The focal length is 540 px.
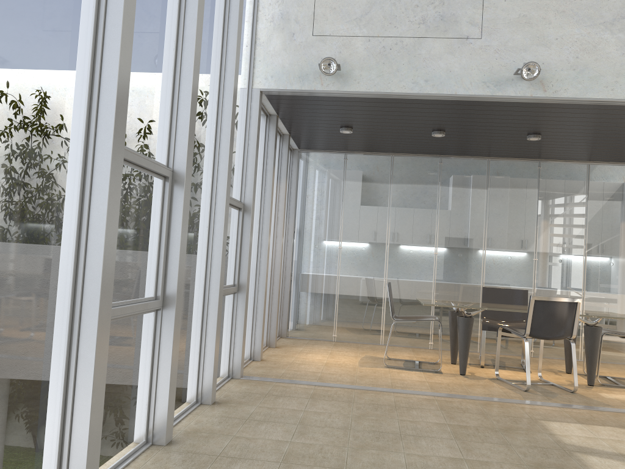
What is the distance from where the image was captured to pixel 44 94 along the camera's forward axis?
200 cm

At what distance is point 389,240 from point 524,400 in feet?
10.8

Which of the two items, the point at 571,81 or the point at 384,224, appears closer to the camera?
the point at 571,81

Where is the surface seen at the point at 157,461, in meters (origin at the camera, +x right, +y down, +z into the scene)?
(-0.83, 1.22, 2.90)

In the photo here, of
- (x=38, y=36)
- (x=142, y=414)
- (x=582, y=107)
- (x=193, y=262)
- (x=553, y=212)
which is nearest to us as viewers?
(x=38, y=36)

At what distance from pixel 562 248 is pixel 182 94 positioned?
5954 millimetres

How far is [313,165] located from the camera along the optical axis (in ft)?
25.6

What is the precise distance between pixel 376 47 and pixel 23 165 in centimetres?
377

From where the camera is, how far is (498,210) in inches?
295

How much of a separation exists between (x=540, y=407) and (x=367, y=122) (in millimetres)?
3351

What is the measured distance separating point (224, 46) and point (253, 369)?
3071mm

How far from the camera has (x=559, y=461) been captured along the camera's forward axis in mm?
3290

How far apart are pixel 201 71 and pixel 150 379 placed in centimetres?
206

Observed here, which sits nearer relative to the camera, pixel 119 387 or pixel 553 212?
pixel 119 387

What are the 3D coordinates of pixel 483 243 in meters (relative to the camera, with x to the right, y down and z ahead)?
(2.37, 0.12, 7.50)

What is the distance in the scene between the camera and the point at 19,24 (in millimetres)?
1844

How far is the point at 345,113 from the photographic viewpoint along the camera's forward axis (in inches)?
225

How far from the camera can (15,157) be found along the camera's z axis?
6.11ft

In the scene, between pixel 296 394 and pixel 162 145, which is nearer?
pixel 162 145

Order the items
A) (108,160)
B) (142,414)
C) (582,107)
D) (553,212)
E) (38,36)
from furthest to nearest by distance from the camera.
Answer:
(553,212) > (582,107) > (142,414) > (108,160) > (38,36)

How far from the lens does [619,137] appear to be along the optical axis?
6014 mm

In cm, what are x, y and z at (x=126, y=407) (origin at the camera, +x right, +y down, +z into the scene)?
(-98, 91, 286)

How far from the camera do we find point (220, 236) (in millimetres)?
4105
